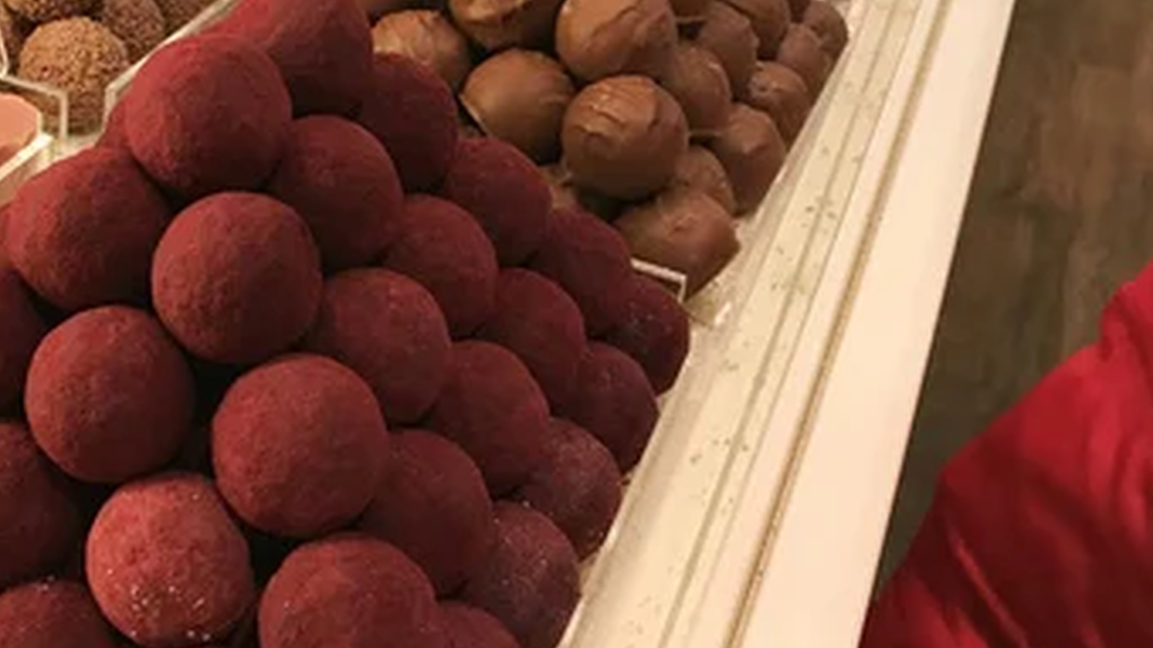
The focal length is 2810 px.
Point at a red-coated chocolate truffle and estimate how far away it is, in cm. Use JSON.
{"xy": [300, 446], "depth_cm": 40.9}
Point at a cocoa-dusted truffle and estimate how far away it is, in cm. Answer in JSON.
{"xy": [171, 564], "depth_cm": 41.0}
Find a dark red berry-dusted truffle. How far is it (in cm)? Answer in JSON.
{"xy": [350, 629], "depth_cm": 40.2}
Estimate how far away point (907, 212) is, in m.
0.593
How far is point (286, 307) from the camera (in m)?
0.422
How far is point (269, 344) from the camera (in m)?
0.423
